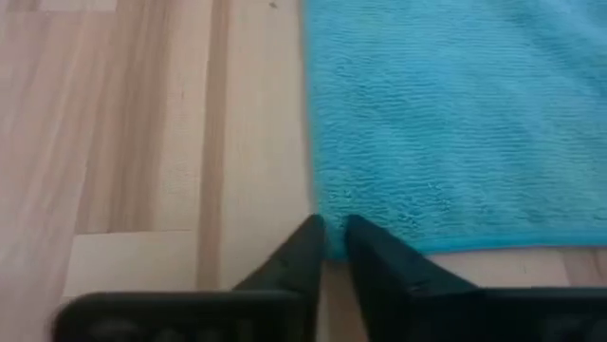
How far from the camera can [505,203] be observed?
4.57 inches

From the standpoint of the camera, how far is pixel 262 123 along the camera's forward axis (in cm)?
12.3

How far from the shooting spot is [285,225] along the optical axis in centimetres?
11.1

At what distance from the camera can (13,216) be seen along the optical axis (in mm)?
107

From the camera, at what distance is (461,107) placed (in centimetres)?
12.8

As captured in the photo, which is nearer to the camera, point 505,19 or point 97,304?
point 97,304

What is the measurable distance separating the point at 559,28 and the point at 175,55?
0.177 m

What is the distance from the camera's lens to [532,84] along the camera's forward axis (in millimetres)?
135

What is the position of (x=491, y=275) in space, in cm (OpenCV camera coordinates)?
(6.7, 3.7, 10.9)

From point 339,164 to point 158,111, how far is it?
0.074 m

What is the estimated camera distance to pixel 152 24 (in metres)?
0.135

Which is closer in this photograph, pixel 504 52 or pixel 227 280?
pixel 227 280

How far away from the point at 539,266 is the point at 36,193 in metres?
0.184

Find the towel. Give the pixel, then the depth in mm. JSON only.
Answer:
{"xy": [455, 113], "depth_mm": 127}

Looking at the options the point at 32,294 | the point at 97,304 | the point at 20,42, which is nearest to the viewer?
the point at 97,304

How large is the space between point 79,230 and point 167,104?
2.18 inches

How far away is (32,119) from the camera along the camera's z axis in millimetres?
118

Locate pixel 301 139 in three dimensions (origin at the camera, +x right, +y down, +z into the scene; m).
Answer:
(-0.002, -0.013, 0.122)
